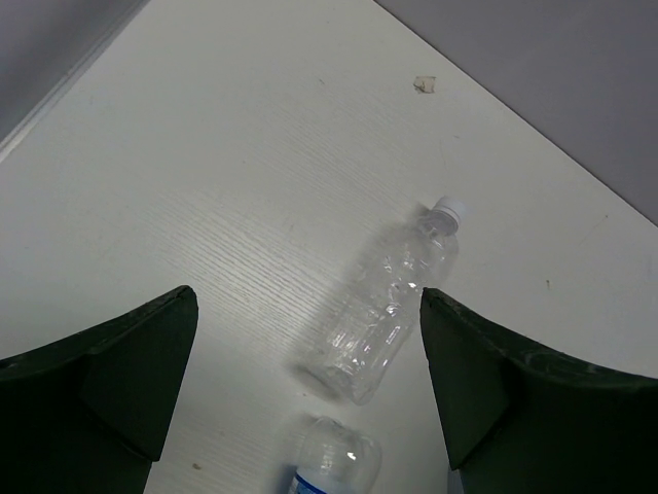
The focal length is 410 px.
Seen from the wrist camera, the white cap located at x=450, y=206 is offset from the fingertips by 5.0in right.
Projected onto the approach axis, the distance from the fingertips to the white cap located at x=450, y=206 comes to 7.7in.
